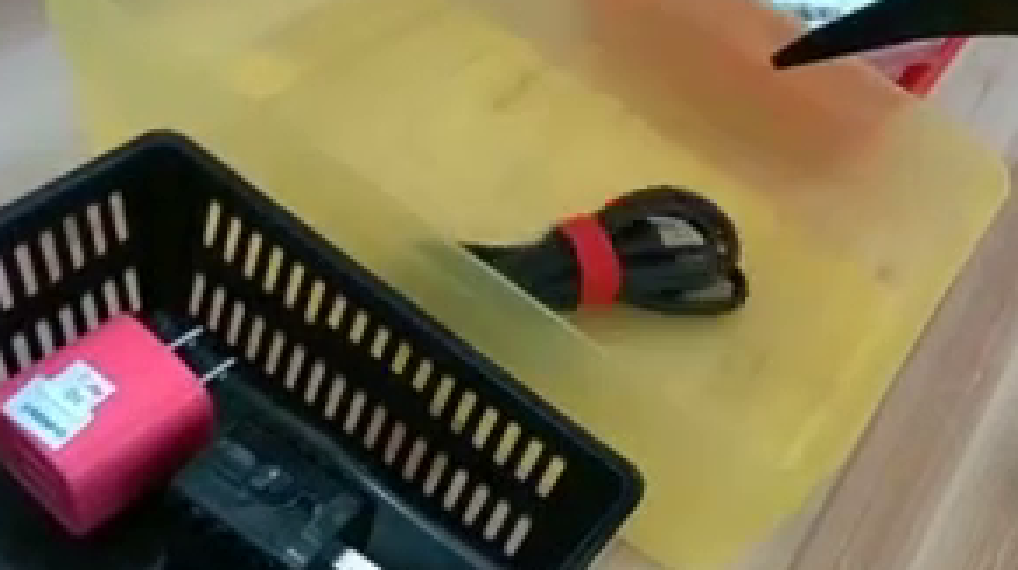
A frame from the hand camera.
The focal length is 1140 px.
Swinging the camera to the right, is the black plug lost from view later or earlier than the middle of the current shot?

Earlier

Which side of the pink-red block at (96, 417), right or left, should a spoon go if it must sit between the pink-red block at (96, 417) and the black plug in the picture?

Right

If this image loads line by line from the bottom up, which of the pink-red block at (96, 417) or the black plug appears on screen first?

The black plug

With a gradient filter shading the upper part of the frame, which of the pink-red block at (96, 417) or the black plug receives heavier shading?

The pink-red block

